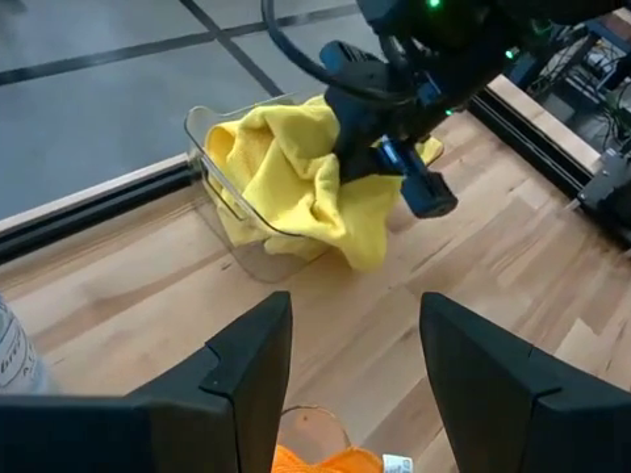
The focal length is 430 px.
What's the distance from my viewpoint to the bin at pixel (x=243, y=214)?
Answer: I'd say 0.432 m.
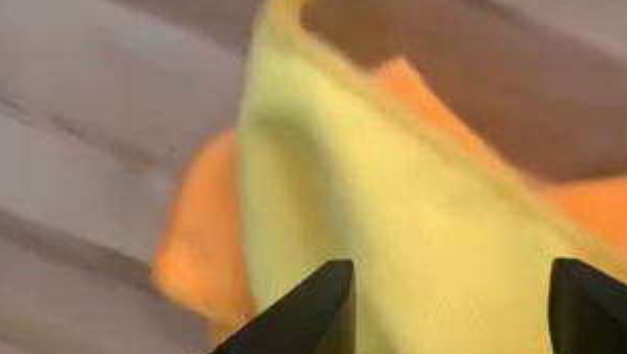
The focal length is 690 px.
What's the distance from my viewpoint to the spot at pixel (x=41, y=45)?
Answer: I'd say 0.229 m.
